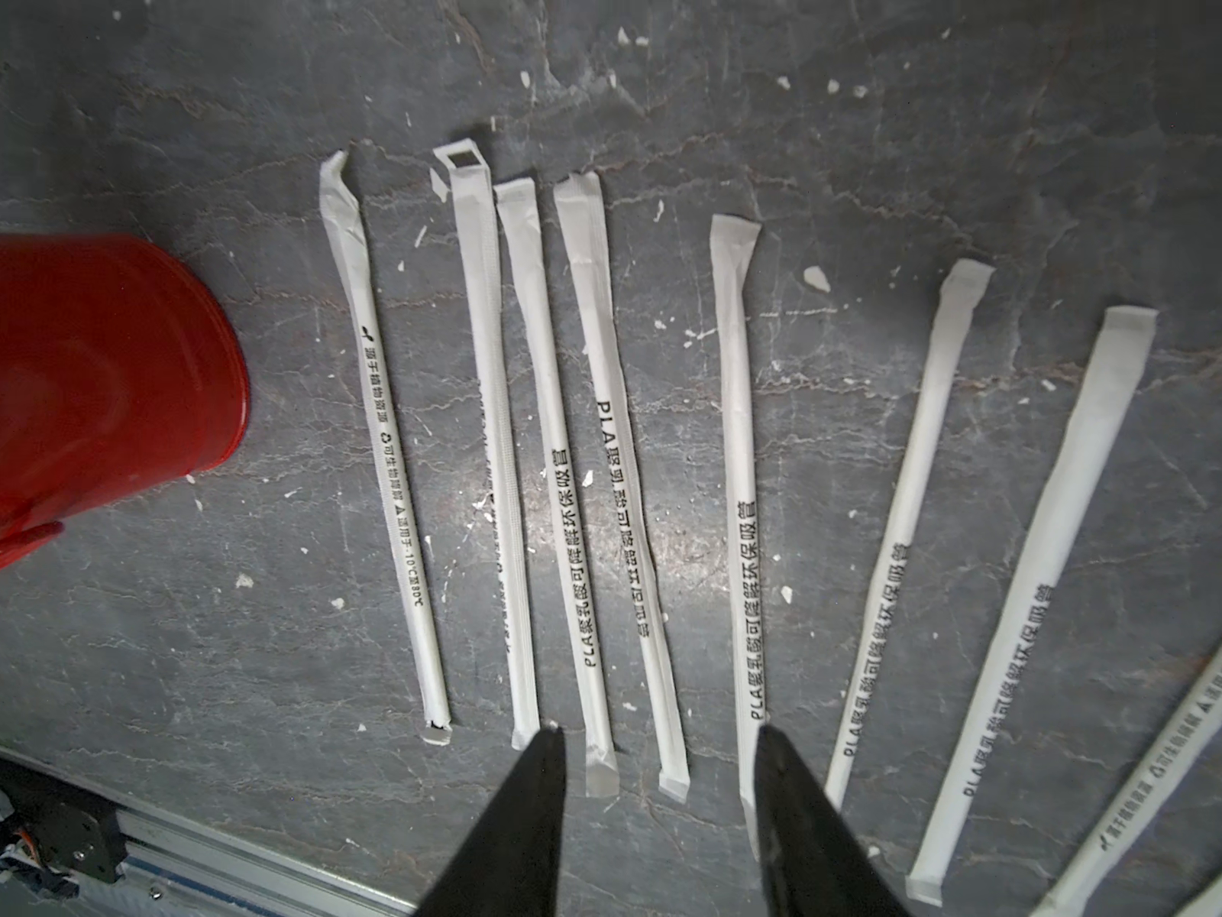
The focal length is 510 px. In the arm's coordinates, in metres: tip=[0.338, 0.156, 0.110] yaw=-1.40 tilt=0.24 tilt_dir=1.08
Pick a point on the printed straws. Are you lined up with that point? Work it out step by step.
Printed straws: at (741, 476)
Where the gripper would land: (721, 517)
Error right in the image ≈ 0.007 m
Error up in the image ≈ 0.017 m
Image right, in the arm's axes = (cos(yaw), sin(yaw)) = (cos(-1.40), sin(-1.40)) = (0.170, -0.985)
Image up, in the arm's axes = (-sin(yaw), cos(yaw)) = (0.985, 0.170)
Move = error right × image right + error up × image up = 0.007 × (0.170, -0.985) + 0.017 × (0.985, 0.170) = (0.018, -0.004) m
Target = tip + move = (0.338, 0.156) + (0.018, -0.004) = (0.356, 0.152) m
Length of the move = √(0.018² + (-0.004)²) = 0.018 m
Lined up (within 0.02 m)? 0.018 < 0.02, so yes
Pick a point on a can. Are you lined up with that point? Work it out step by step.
Can: at (79, 380)
Where the gripper would land: (721, 517)
Error right in the image ≈ -0.197 m
Error up in the image ≈ 0.048 m
Image right, in the arm's axes = (cos(yaw), sin(yaw)) = (cos(-1.40), sin(-1.40)) = (0.170, -0.985)
Image up, in the arm's axes = (-sin(yaw), cos(yaw)) = (0.985, 0.170)
Move = error right × image right + error up × image up = -0.197 × (0.170, -0.985) + 0.048 × (0.985, 0.170) = (0.014, 0.202) m
Target = tip + move = (0.338, 0.156) + (0.014, 0.202) = (0.352, 0.358) m
Length of the move = √(0.014² + 0.202²) = 0.202 m
Lined up (within 0.02 m)? 0.202 ≥ 0.02, so no
